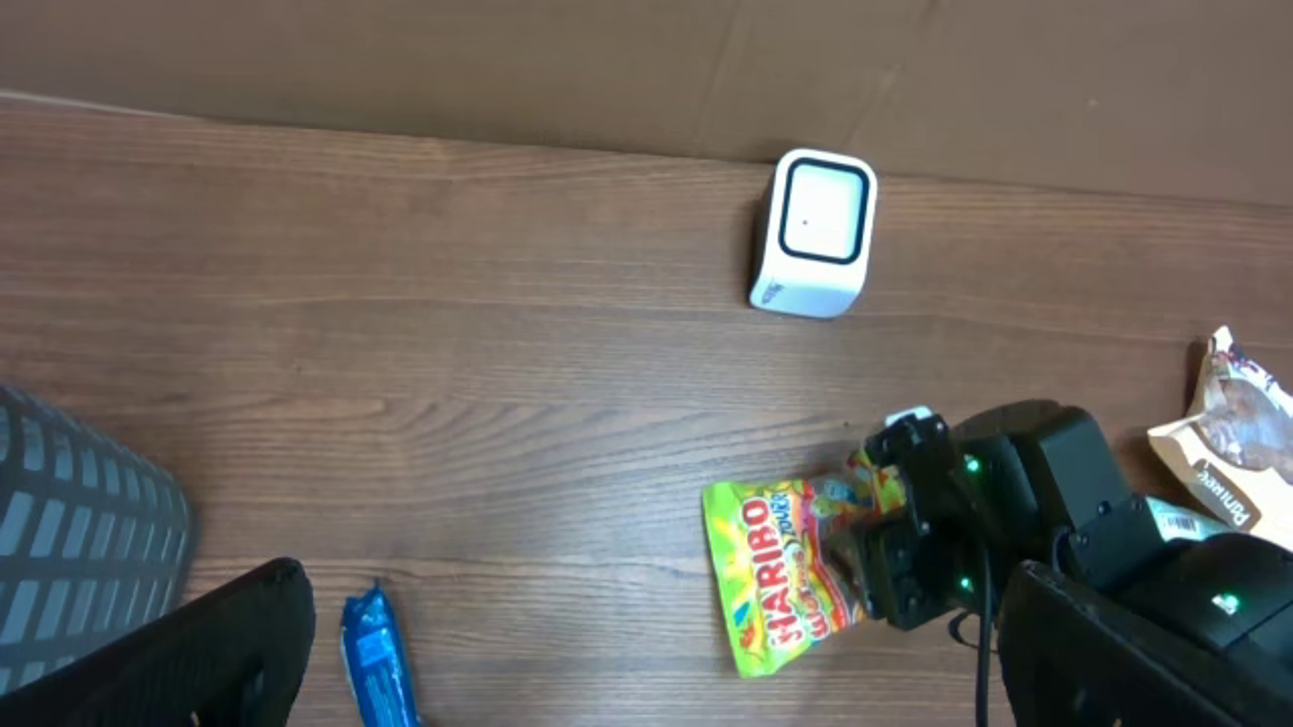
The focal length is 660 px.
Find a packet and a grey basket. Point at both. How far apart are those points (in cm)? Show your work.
Packet: at (792, 604), depth ≈ 50.4 cm
Grey basket: at (95, 515), depth ≈ 33.2 cm
Offset in the image plane ≈ 40.7 cm
Depth offset = 50.4 - 33.2 = 17.2 cm
Distance = sqrt(offset in the image plane^2 + depth offset^2) = sqrt(40.7^2 + 17.2^2) = 44.2 cm
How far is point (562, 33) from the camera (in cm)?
51.1
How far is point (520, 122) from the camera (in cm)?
60.2
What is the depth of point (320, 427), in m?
0.512
